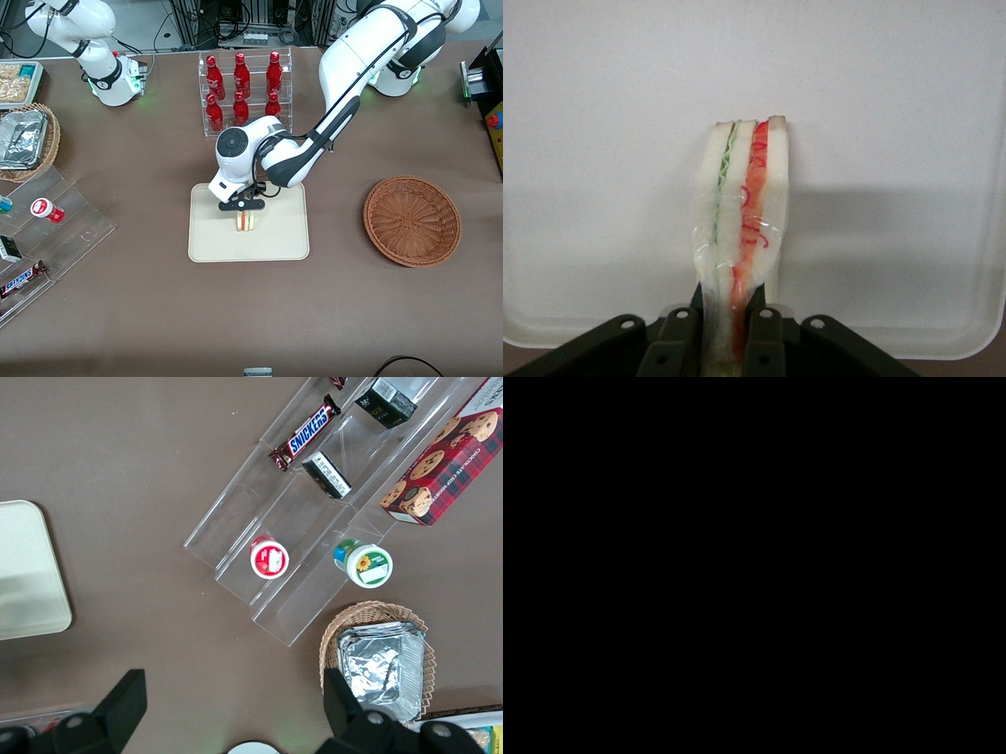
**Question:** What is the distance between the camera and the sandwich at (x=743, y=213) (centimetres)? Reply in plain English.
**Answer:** It's roughly 14.2cm from the lens.

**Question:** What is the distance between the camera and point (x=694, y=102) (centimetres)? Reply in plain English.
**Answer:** It's roughly 20.6cm from the lens.

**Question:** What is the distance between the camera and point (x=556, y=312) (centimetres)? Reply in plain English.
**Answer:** It's roughly 23.6cm from the lens.

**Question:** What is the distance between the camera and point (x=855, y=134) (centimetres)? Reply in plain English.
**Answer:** It's roughly 20.7cm from the lens.

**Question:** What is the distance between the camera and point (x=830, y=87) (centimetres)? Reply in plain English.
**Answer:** It's roughly 20.2cm from the lens.

